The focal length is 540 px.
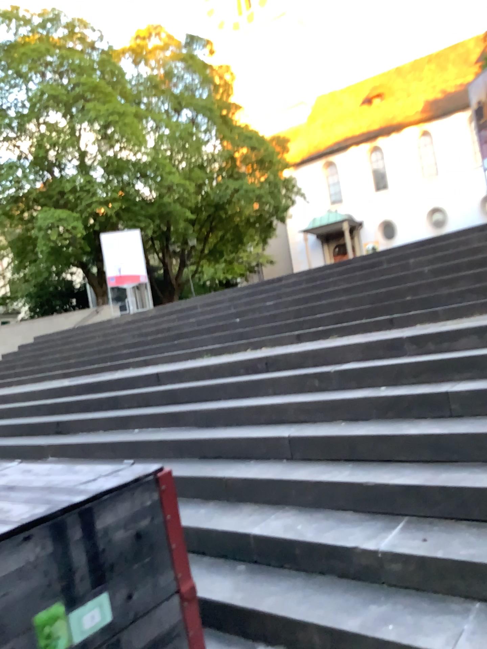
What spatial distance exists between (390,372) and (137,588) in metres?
2.24

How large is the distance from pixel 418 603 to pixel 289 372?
2260 millimetres

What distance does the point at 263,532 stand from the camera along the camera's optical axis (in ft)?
8.38

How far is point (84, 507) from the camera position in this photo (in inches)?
61.5

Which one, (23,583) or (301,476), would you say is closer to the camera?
(23,583)

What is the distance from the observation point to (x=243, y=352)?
4.95 meters

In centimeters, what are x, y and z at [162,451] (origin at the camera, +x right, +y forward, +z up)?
(-58, 388, -97)

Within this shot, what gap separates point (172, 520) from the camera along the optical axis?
1.83m

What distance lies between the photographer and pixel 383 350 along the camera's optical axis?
3.75m

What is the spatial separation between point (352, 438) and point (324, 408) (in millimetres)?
435

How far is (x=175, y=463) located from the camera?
3.56 m

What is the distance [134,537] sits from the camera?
1.69 m

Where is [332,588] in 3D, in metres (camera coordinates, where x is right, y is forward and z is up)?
(0.36, 2.17, -1.10)

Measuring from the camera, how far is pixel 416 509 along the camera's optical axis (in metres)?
2.36

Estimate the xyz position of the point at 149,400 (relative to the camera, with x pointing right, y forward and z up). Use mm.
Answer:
(-817, 4723, -733)

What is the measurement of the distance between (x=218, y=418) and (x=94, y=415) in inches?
63.2

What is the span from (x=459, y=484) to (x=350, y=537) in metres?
0.54

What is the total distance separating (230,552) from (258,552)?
184 millimetres

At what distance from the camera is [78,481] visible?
1795 mm
